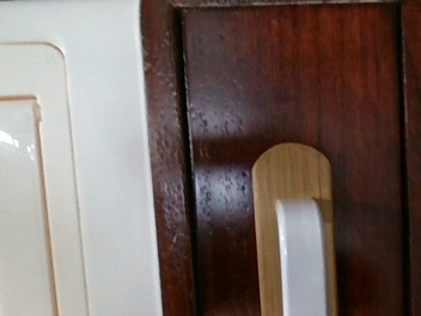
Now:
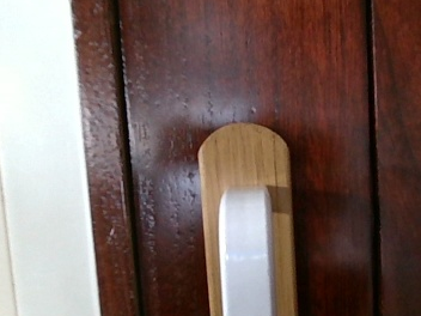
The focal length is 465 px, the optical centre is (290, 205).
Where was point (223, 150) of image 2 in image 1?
[273, 166]
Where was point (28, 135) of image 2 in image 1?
[101, 154]
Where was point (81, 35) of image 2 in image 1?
[150, 67]
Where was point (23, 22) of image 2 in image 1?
[99, 55]
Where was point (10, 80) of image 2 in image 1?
[86, 106]
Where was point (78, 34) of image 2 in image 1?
[147, 66]
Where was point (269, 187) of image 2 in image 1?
[315, 199]
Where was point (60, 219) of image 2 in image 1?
[128, 228]
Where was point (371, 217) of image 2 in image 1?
[402, 225]
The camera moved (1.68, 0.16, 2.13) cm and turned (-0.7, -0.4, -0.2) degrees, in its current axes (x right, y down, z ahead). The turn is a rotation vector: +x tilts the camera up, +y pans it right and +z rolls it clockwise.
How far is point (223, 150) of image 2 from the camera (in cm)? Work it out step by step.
Same point in image 1: (273, 166)
Lens distortion: small
Without the rotation = (273, 166) rotated by (0.7, 0.4, 0.2) degrees = (276, 160)
Shift in x = 276 - 223 = 53 px
Pixels from centre = 276 - 290 = -14 px
Depth = (focal length * move right - pixels from centre * move ahead) / shift = (465 * 1.68 - (-14) * 2.13) / 53 = (781.2 - (-29.82)) / 53 = 811.02 / 53 = 15.3 cm
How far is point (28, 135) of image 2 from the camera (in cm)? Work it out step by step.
Same point in image 1: (101, 154)
Lens distortion: small
Without the rotation = (101, 154) rotated by (0.7, 0.4, 0.2) degrees = (105, 148)
Shift in x = 105 - 28 = 77 px
Pixels from centre = 105 - 290 = -185 px
Depth = (focal length * move right - pixels from centre * move ahead) / shift = (465 * 1.68 - (-185) * 2.13) / 77 = (781.2 - (-394.05)) / 77 = 1175.25 / 77 = 15.3 cm
